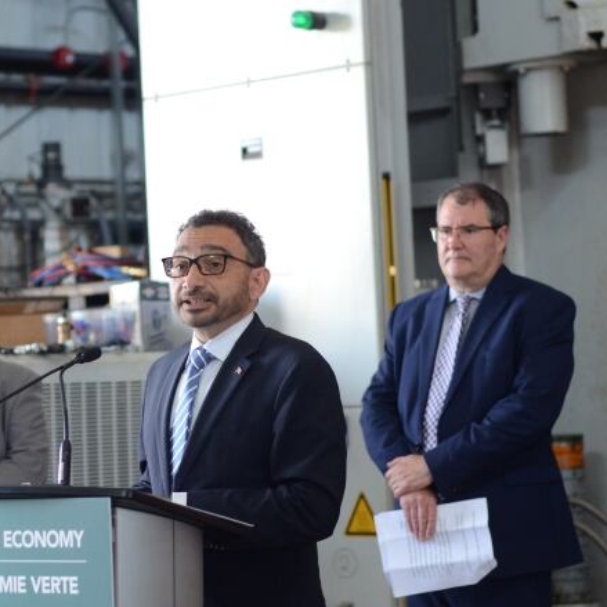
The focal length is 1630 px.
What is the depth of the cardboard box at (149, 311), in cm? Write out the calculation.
Endpoints: (132, 281), (163, 350)
Real size ≈ 25.6 cm
Size in the image = sqrt((163 - 132)^2 + (350 - 281)^2) = 76 px
Depth = focal length * real size / size in the image = 1630 * 25.6 / 76 = 549.1 cm
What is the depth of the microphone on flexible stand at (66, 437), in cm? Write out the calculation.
Endpoints: (91, 346), (59, 484)
Real size ≈ 24.7 cm
Size in the image = sqrt((91 - 59)^2 + (484 - 346)^2) = 142 px
Depth = focal length * real size / size in the image = 1630 * 24.7 / 142 = 283.5 cm
